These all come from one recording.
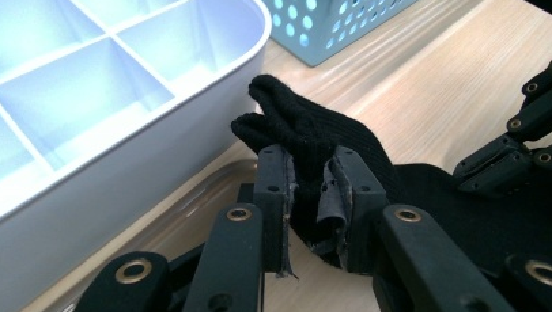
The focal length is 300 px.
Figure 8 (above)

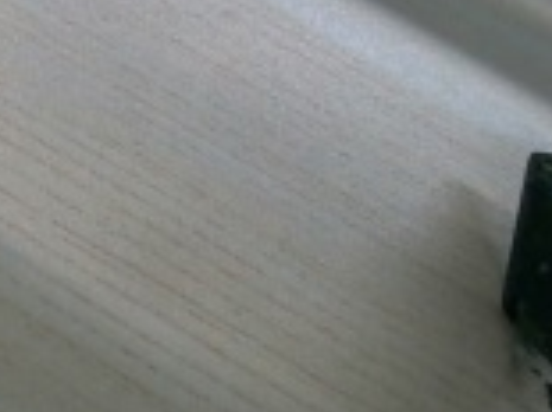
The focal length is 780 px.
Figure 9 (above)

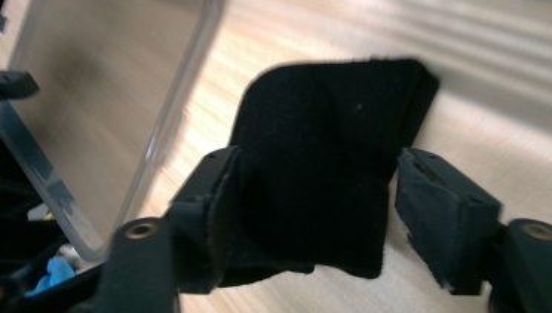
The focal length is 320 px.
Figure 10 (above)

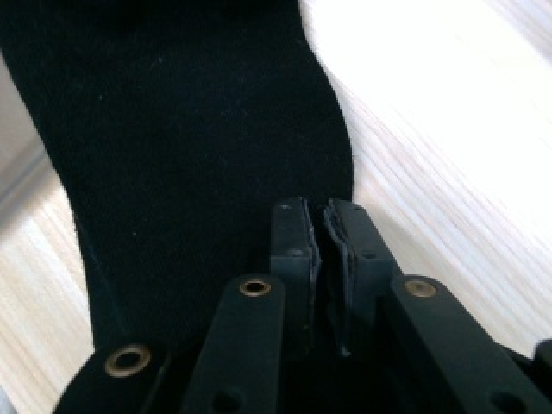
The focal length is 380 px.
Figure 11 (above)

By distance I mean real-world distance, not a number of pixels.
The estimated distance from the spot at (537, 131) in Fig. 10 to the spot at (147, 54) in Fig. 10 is 249 mm.
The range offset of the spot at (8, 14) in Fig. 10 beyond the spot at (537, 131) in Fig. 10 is 328 mm.
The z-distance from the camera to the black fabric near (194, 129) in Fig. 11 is 106 mm.
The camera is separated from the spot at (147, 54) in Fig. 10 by 251 mm.
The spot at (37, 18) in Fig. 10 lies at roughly 383 mm from the camera.
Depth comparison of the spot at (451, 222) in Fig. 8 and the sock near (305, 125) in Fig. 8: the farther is the spot at (451, 222) in Fig. 8.
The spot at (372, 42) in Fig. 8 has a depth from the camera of 269 mm.
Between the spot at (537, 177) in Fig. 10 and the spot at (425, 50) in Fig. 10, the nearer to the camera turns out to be the spot at (537, 177) in Fig. 10.
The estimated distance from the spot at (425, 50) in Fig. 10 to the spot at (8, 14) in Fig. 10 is 538 mm.
